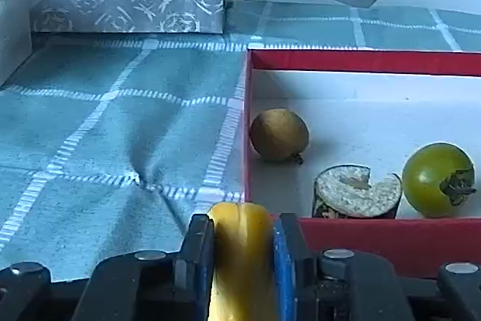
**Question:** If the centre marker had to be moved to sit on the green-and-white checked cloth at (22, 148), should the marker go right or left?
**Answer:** Left

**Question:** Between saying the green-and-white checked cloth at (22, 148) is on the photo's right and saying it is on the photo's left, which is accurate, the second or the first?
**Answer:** The second

